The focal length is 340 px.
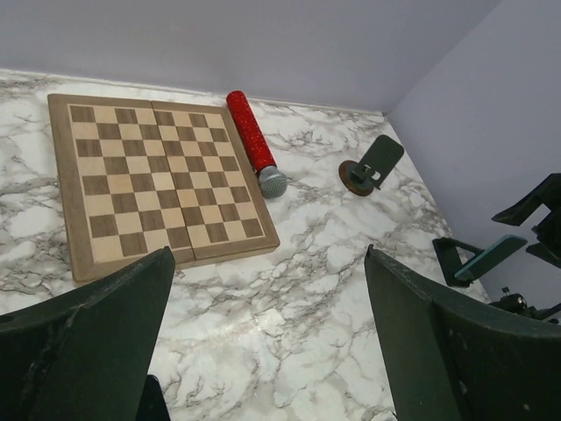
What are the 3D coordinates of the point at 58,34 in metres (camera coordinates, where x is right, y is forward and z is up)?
(-0.324, 0.489, 0.259)

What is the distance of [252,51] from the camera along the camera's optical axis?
642mm

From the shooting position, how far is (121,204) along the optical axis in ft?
1.498

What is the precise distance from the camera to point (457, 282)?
0.745 metres

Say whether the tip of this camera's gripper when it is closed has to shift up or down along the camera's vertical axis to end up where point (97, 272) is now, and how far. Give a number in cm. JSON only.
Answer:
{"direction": "down", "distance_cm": 4.9}

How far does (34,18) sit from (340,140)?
59.8cm

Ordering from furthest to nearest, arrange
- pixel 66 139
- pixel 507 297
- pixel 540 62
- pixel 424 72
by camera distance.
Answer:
pixel 424 72 > pixel 540 62 > pixel 507 297 > pixel 66 139

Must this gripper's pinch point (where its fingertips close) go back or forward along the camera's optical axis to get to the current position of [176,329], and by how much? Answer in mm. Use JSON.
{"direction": "forward", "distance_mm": 288}

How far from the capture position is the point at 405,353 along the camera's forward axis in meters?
0.103

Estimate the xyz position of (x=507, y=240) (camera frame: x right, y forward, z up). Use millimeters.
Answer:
(429, 648, -50)

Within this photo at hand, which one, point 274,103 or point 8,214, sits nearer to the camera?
point 8,214

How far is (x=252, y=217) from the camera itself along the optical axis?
0.550 metres

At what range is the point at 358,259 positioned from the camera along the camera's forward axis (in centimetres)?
65.2

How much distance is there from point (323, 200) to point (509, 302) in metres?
0.353

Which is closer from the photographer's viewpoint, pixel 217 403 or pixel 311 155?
pixel 217 403

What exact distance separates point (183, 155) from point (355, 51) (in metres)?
0.453

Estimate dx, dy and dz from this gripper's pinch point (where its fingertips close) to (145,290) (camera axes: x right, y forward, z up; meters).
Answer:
(-0.042, -0.028, -0.008)

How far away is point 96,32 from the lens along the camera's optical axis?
1.661 feet

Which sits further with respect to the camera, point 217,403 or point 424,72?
point 424,72

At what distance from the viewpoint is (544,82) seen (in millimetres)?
703

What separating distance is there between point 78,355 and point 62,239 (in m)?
0.411

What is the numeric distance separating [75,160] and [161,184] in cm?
11.4

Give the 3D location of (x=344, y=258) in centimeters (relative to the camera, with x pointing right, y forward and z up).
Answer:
(11.3, 63.4, -8.0)

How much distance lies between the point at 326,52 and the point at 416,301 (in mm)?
718

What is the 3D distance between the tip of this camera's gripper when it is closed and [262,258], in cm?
40.6

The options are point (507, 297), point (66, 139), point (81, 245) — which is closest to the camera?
point (81, 245)

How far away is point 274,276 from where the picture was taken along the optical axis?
21.46 inches
